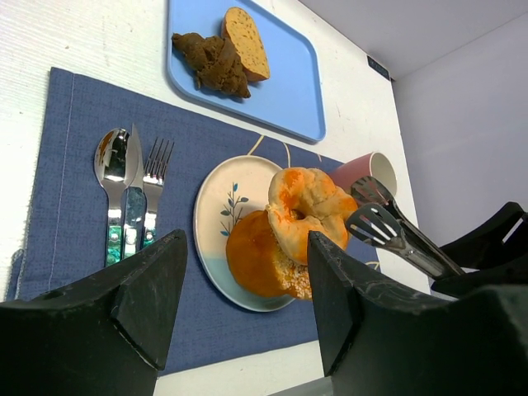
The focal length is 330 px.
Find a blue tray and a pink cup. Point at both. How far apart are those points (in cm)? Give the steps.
Blue tray: pixel (285, 102), depth ≈ 55.1 cm
Pink cup: pixel (374, 165), depth ≈ 52.0 cm
Gap in the image plane ≈ 18.0 cm
Depth gap = 55.1 - 52.0 = 3.1 cm
Distance = √(gap in the image plane² + depth gap²) = √(18.0² + 3.1²) = 18.3 cm
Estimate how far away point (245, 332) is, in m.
0.390
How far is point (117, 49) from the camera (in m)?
0.371
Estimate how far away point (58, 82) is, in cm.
31.4
